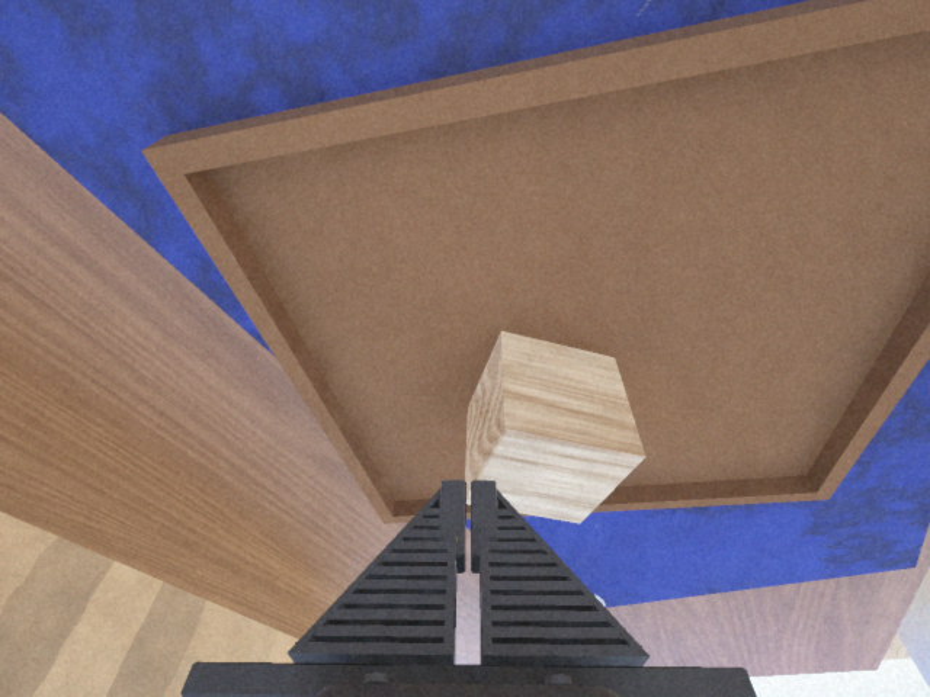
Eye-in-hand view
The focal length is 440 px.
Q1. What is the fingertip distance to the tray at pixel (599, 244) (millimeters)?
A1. It measures 85 millimeters.

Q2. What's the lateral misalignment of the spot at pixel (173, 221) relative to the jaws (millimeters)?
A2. 95 millimeters left to line up with the spot at pixel (173, 221).

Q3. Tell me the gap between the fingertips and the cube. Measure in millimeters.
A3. It's 30 millimeters.

